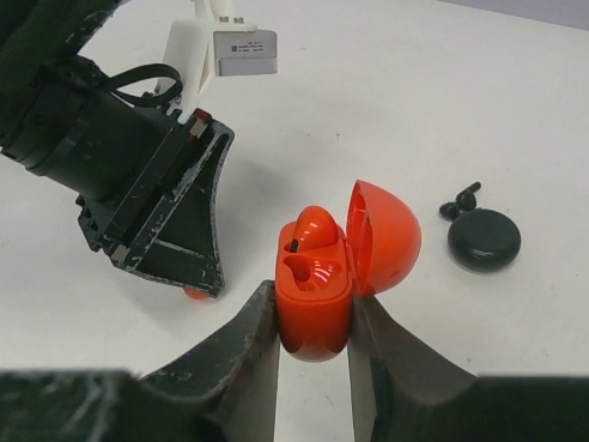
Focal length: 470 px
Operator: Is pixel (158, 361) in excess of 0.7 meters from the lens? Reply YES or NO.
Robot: NO
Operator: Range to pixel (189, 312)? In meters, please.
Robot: I'd estimate 0.331 meters.
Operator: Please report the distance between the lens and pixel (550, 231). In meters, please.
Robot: About 0.329 meters from the camera.
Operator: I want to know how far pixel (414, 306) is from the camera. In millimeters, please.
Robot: The camera is 306 millimeters from pixel (414, 306).
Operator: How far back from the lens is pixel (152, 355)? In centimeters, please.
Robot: Maybe 31.2 centimeters.
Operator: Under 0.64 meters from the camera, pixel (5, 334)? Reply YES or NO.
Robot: YES
